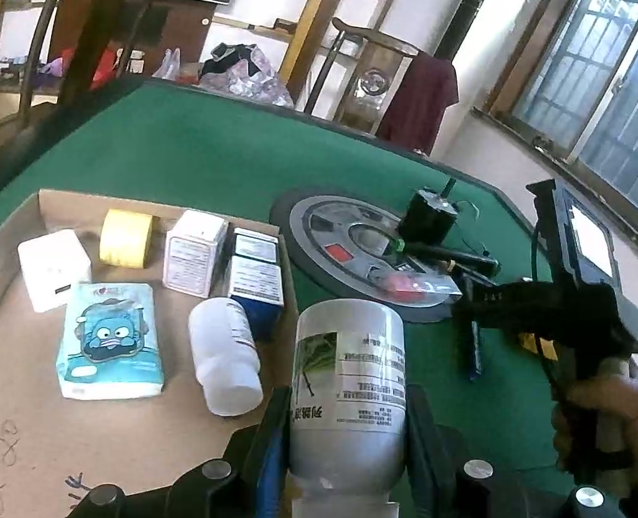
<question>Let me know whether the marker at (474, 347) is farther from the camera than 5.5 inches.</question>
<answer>yep</answer>
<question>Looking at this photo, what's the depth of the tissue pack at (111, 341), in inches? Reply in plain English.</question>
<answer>The range from the camera to the tissue pack at (111, 341) is 6.9 inches.</answer>
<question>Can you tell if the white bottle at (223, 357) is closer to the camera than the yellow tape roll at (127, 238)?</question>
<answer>yep</answer>
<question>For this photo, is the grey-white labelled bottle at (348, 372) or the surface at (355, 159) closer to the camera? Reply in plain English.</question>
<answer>For the grey-white labelled bottle at (348, 372) versus the surface at (355, 159), closer to the camera is the grey-white labelled bottle at (348, 372).</answer>
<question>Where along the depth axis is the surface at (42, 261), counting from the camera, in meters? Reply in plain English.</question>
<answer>The distance between the lens and the surface at (42, 261) is 0.197 meters.</answer>
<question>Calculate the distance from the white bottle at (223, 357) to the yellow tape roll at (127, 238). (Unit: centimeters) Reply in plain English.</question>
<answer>The segment joining the white bottle at (223, 357) and the yellow tape roll at (127, 238) has a length of 11.4 centimeters.</answer>
